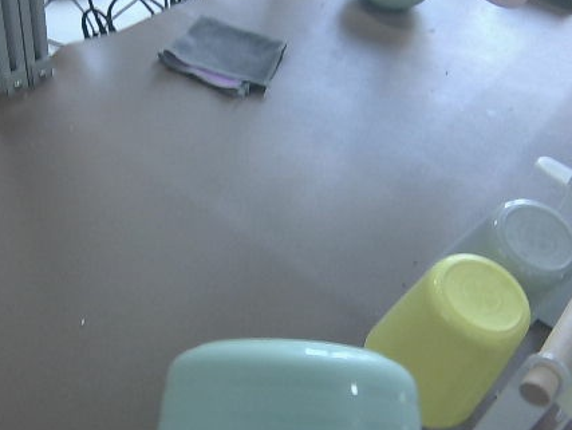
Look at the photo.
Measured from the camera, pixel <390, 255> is 57.0 cm away.
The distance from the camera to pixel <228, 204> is 57.7 cm.
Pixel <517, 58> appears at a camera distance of 87.5 cm.
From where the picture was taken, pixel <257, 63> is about 74.2 cm away.
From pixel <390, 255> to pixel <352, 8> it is 46.0 cm.
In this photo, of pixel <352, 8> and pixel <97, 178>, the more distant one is pixel <352, 8>.
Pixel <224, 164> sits 61.5 cm from the camera.
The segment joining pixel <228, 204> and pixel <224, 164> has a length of 5.6 cm.
